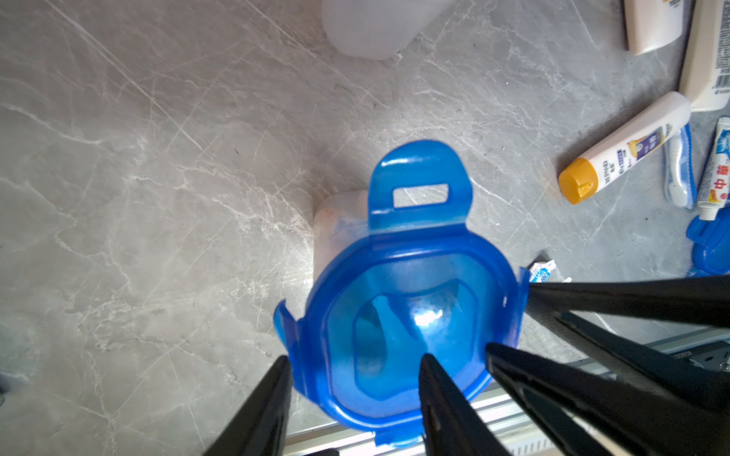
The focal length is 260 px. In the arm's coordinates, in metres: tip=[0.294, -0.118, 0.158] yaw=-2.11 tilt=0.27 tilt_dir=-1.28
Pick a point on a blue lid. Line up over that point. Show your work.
Blue lid: pixel (422, 290)
Where the gripper would land: (357, 368)
Offset right in the picture ~ 0.021 m
Offset up in the picture ~ 0.030 m
Picture right, in the arm's axes = (cos(yaw), sin(yaw)) = (cos(-2.11), sin(-2.11)) = (-0.513, -0.858)
Picture up, in the arm's axes = (-sin(yaw), cos(yaw)) = (0.858, -0.513)
Move = offset right * picture right + offset up * picture up = 0.021 * (-0.513, -0.858) + 0.030 * (0.858, -0.513) = (0.015, -0.033) m
Target = tip + move = (0.294, -0.118) + (0.015, -0.033) = (0.309, -0.151) m
Length of the move = sqrt(0.015**2 + (-0.033)**2) = 0.036 m
Already lined up (within 0.02 m)? 0.036 >= 0.02, so no
